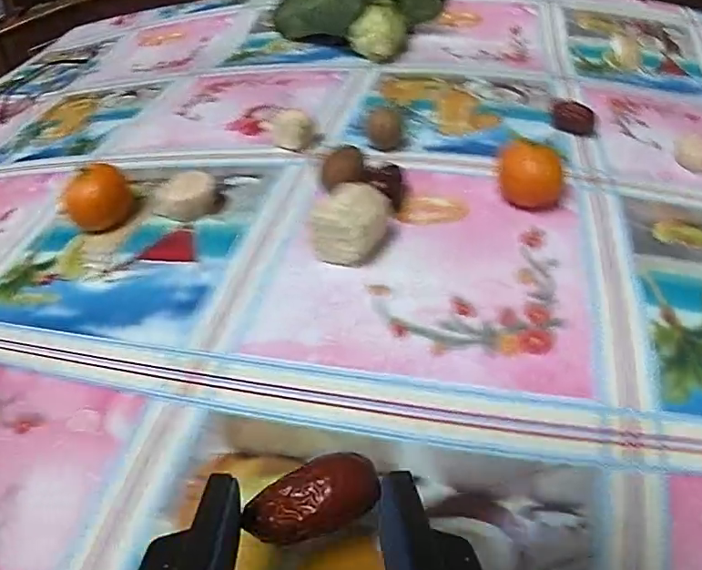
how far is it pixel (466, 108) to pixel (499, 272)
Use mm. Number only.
156
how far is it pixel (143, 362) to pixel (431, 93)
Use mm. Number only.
253
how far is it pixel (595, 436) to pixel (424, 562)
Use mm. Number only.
95
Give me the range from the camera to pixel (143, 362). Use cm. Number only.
18.7
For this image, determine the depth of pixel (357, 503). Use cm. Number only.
11.6
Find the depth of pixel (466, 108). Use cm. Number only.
32.5
